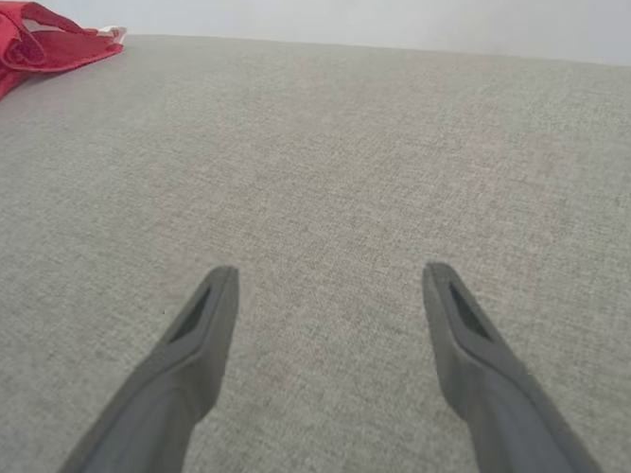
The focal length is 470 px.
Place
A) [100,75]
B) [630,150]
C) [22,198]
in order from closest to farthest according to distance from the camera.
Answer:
[630,150]
[22,198]
[100,75]

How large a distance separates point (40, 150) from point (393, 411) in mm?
226

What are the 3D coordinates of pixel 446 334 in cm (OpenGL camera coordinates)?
(2.5, -1.9, -8.5)

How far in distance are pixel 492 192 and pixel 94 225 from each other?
15.2 cm

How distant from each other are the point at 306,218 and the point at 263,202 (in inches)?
0.85

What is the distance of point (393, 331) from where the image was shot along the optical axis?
0.406ft

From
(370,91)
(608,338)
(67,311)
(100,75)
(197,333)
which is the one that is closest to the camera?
(197,333)

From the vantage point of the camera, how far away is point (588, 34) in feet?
1.404

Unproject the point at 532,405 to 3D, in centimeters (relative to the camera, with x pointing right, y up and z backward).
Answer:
(3.4, -2.6, -6.7)

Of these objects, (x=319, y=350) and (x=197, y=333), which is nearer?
(x=197, y=333)

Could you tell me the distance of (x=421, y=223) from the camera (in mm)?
156

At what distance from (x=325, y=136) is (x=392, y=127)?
0.031 m

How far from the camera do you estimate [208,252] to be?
6.43 inches

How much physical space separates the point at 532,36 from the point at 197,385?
0.497 meters

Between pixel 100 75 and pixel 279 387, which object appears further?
pixel 100 75

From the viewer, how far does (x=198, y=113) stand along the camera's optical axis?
9.96 inches

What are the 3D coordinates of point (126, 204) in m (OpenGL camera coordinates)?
(-0.076, 0.013, -0.193)

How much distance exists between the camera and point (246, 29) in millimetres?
645

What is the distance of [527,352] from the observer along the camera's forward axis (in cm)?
11.1

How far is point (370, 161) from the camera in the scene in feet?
0.632

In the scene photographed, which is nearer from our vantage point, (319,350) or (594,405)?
(594,405)

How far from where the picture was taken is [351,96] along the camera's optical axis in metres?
0.249

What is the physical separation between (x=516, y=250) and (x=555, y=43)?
0.405 m
